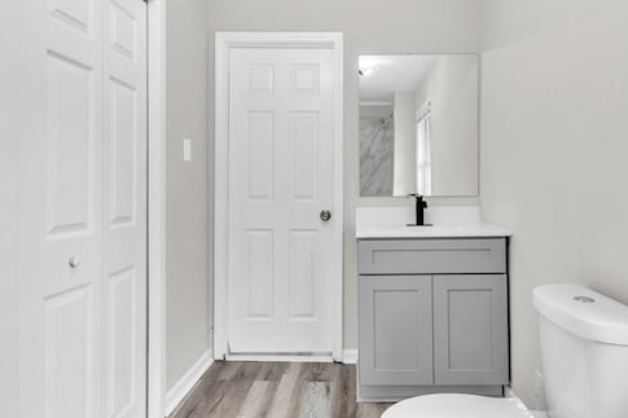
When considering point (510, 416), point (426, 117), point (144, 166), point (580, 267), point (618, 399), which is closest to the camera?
point (618, 399)

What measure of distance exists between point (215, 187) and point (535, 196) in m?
1.86

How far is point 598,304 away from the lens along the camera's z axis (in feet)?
3.90

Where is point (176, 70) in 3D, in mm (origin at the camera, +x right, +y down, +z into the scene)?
(-692, -706, 2371)

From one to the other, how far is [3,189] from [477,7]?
105 inches

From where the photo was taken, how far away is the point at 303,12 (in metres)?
2.84

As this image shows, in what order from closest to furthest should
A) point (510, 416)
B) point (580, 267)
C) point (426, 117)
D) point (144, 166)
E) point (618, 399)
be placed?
point (618, 399) → point (510, 416) → point (580, 267) → point (144, 166) → point (426, 117)

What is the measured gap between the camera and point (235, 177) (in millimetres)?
2947

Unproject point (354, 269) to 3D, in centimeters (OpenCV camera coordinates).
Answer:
(26, 38, 288)

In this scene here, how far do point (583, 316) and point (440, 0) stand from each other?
2.30 meters

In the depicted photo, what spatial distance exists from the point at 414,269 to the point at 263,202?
1.11m

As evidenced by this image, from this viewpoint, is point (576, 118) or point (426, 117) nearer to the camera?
point (576, 118)

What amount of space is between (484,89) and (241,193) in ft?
5.37

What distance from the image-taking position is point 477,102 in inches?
110

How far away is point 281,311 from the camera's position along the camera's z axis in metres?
2.95

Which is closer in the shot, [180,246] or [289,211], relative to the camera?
[180,246]

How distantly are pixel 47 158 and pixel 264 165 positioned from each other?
1574 millimetres

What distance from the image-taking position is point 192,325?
264cm

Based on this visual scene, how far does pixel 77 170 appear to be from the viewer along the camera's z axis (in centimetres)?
159

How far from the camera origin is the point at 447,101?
109 inches

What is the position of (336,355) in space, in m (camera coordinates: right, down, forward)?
(0.14, 0.91, 2.87)

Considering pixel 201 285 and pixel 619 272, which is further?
pixel 201 285

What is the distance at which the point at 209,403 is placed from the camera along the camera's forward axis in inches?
93.6
